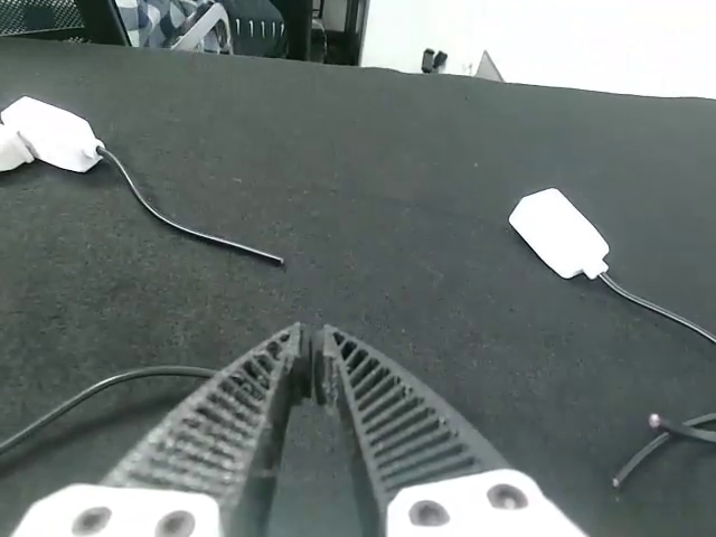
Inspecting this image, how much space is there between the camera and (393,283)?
253mm

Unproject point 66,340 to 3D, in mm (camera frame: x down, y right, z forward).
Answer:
(34, -122, 219)

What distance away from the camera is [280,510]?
7.11 inches

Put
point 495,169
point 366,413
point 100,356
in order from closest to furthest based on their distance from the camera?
point 366,413 → point 100,356 → point 495,169

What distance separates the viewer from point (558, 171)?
323 mm

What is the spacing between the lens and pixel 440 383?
0.714 feet

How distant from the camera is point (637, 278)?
0.266m

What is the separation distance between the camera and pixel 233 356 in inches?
8.65

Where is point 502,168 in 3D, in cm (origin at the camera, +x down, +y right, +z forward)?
(-5.9, 9.6, 32.1)

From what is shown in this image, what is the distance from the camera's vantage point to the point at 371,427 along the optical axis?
96 millimetres

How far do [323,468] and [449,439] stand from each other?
11.3cm

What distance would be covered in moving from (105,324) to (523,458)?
0.604ft

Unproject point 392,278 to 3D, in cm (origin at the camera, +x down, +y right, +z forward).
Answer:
(0.8, 2.1, 25.5)

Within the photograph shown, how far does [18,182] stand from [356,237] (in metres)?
0.190

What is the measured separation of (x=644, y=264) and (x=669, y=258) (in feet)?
0.056

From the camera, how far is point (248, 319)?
0.764 ft

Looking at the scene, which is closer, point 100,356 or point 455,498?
point 455,498

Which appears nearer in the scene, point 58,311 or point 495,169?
point 58,311

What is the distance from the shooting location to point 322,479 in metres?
0.188

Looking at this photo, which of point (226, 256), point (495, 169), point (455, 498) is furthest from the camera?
point (495, 169)

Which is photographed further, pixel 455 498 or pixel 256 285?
pixel 256 285

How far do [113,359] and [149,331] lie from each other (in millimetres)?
18

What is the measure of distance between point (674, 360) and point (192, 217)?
246 mm
